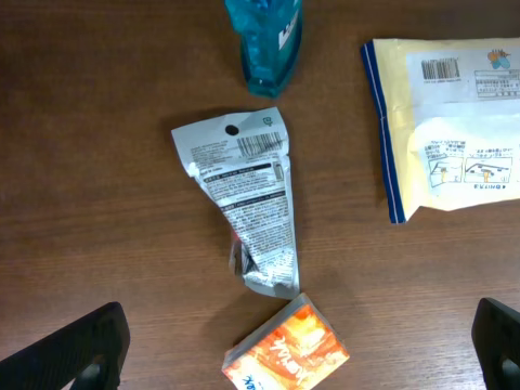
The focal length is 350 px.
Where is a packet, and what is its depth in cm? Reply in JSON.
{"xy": [515, 118], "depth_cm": 24.3}
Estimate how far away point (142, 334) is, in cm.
25.7
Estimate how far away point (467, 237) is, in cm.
27.8
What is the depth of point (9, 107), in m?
0.252
